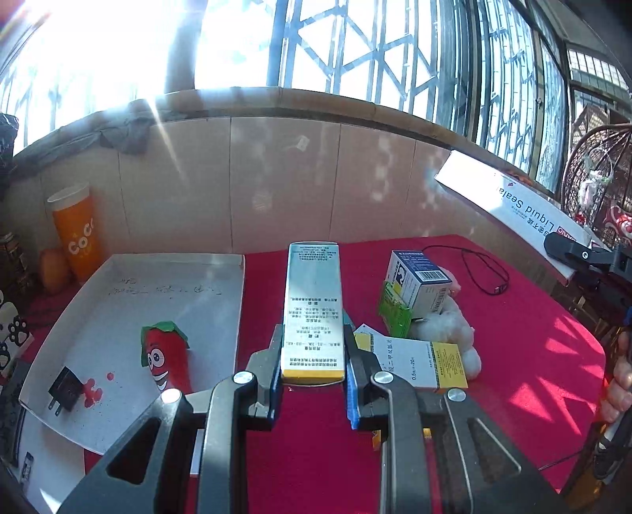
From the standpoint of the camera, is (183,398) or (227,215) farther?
(227,215)

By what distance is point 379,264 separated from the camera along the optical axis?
1.497ft

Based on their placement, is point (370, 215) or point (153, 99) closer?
point (153, 99)

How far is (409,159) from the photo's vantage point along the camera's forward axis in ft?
1.59

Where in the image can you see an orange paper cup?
(77, 233)

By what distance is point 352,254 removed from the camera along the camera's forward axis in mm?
484

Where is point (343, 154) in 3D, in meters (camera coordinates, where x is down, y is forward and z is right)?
(-0.216, 0.427, 0.059)

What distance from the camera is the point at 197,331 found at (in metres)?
0.27

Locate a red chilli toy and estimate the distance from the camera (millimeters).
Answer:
(168,361), 183 millimeters

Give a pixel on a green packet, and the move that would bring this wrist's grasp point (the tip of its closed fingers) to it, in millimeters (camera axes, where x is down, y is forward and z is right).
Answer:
[395,314], offset (18, 131, 93)

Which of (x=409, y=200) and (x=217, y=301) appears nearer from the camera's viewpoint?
(x=217, y=301)

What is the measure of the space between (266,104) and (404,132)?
33.1cm

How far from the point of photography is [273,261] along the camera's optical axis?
43.3cm

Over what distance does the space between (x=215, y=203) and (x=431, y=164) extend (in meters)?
0.50

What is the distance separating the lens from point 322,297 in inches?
4.09

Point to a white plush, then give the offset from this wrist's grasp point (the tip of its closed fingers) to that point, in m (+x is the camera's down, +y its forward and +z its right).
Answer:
(450, 336), offset (0.040, 0.101, 0.152)

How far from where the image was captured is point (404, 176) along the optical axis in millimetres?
501

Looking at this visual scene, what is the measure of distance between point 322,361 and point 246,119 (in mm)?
387

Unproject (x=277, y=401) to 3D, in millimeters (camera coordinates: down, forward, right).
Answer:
(46, 75, -12)

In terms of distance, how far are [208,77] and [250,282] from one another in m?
0.46

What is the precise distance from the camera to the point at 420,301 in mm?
258

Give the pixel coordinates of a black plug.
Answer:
(67,389)

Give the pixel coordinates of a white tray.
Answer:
(221, 276)
